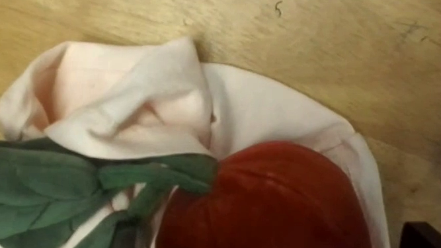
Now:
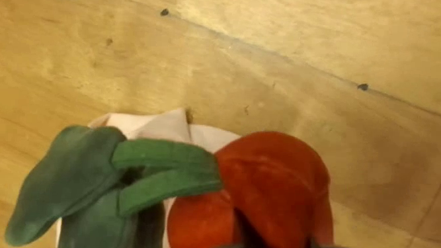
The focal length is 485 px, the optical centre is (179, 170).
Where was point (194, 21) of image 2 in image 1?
out of view
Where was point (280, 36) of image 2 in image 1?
out of view
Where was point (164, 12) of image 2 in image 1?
out of view
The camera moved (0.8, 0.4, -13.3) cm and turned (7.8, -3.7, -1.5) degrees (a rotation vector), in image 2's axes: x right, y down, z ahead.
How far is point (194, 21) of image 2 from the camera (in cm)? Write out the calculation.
In image 1: out of view, so can't triangulate
Estimated depth ≈ 33.9 cm
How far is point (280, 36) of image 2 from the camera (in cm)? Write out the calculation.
In image 1: out of view, so can't triangulate
Estimated depth ≈ 32.2 cm
